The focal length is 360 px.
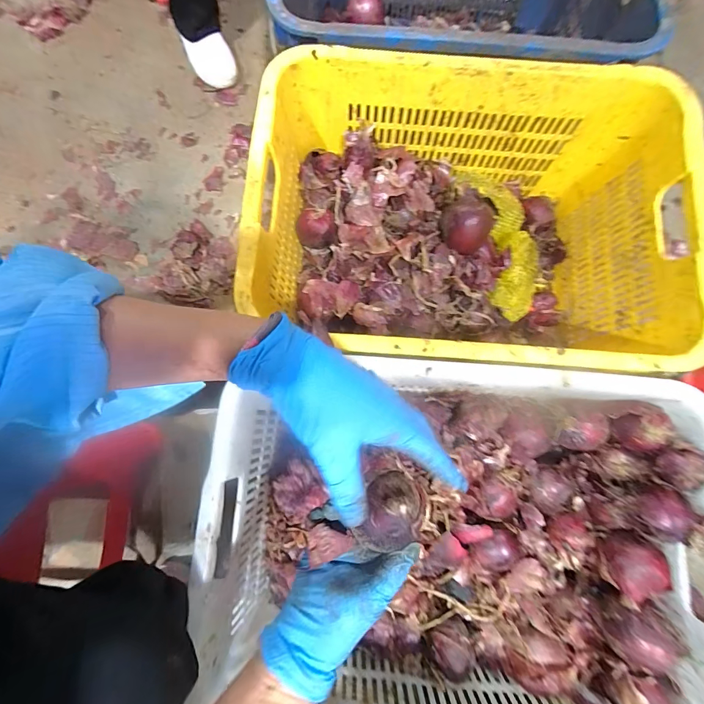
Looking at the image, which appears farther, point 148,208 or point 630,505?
point 148,208

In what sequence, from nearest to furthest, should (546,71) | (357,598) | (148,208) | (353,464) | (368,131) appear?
(353,464)
(357,598)
(546,71)
(368,131)
(148,208)

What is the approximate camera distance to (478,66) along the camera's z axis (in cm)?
52.0

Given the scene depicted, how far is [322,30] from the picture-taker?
1.727ft

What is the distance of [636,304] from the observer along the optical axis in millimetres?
554

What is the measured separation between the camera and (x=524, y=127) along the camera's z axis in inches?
23.68

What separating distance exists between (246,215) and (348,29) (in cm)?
32.5

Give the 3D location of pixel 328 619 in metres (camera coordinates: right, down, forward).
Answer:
(-0.018, 0.208, 0.280)

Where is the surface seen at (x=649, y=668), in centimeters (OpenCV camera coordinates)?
(33.8, 36.1, 41.1)

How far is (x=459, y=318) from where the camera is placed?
2.054ft

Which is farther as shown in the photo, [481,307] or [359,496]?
[481,307]

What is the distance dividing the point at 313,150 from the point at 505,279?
420mm

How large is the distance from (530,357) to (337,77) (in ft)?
1.626

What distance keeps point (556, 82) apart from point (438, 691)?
861 millimetres

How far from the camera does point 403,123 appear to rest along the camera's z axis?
0.607 meters

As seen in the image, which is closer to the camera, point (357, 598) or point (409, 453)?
point (409, 453)

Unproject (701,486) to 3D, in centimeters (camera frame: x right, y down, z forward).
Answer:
(39.4, 15.1, 40.7)

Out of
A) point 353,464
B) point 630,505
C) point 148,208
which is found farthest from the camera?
point 148,208

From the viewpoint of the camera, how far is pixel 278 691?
10.58 inches

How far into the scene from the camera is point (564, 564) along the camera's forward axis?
0.500 m

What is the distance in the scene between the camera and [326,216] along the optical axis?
0.619 meters

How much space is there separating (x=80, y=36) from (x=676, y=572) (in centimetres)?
154.3

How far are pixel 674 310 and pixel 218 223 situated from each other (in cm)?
82.5
